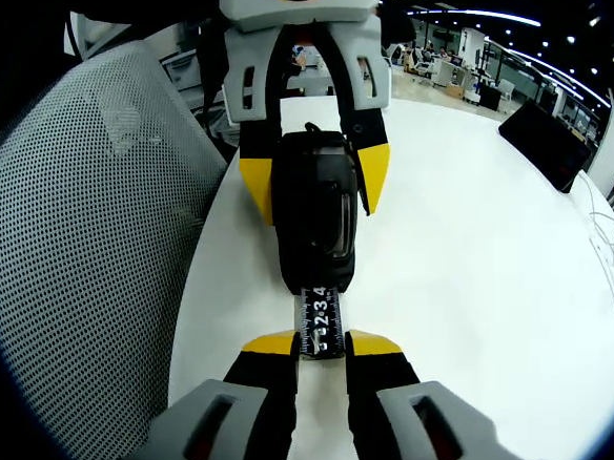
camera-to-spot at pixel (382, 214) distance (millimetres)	190
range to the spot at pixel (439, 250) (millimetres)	161
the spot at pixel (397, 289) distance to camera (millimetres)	143
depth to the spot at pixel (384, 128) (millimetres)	120
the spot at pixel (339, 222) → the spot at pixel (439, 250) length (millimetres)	110
